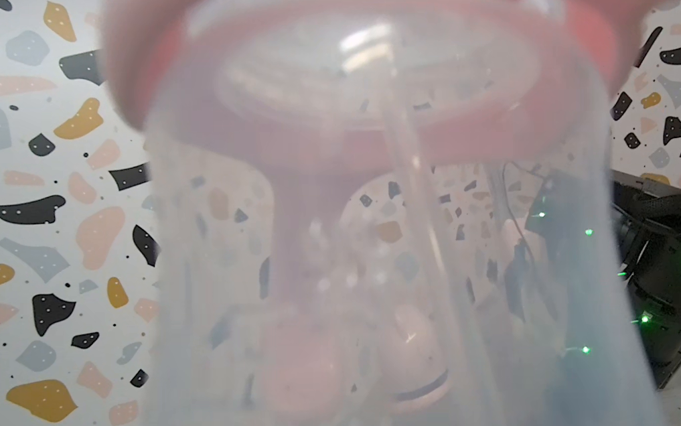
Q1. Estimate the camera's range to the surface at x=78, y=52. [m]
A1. Roughly 0.594 meters from the viewpoint.

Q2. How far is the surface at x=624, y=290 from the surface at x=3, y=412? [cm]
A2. Roughly 63.3 centimeters.

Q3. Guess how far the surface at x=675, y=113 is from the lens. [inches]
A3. Estimated at 25.7 inches.

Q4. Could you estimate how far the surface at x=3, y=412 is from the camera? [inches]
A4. 21.2 inches from the camera.

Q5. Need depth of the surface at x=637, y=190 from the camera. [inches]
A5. It's 12.0 inches away.

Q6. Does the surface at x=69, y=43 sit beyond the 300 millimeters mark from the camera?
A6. yes

